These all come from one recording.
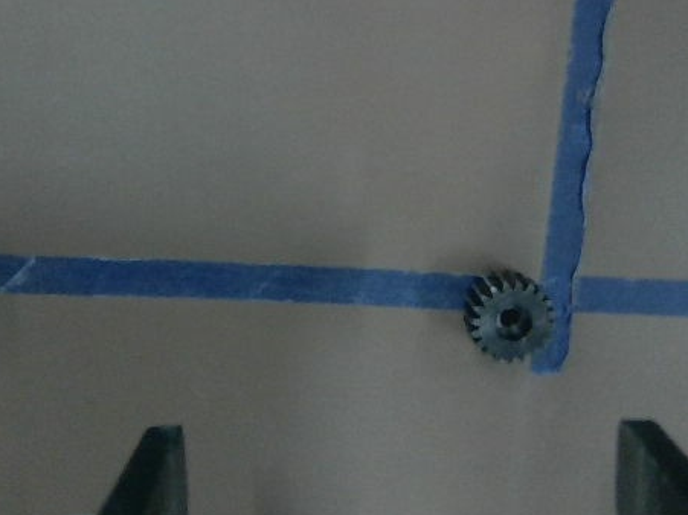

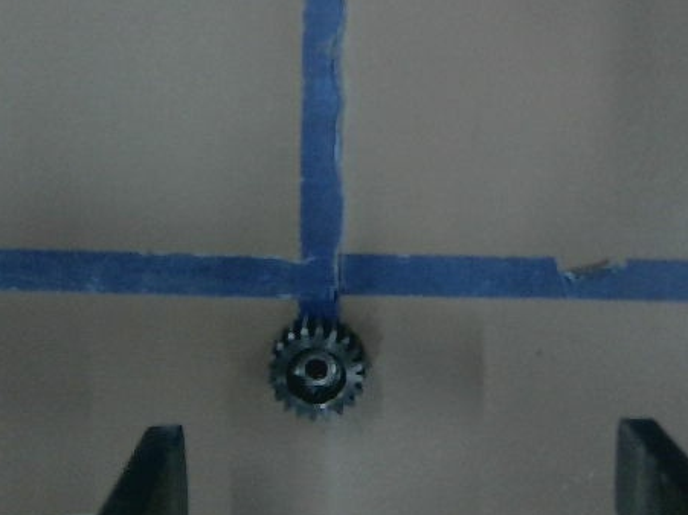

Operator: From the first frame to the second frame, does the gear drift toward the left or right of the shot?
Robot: left
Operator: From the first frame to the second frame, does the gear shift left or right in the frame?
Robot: left
